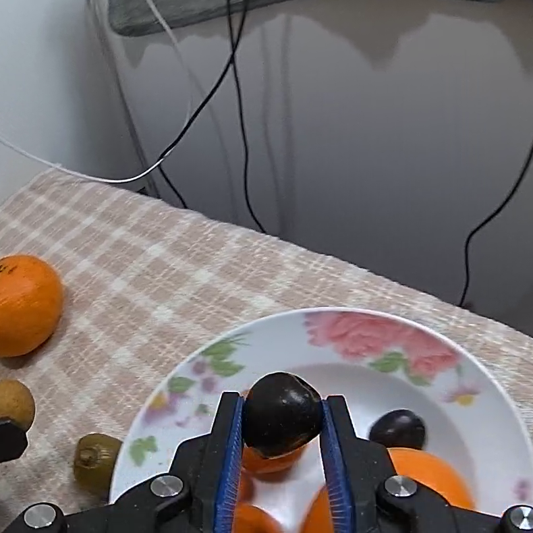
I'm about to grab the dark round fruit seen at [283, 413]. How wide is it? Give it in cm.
2.2 cm
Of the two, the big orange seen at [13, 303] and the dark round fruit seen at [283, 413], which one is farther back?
The big orange
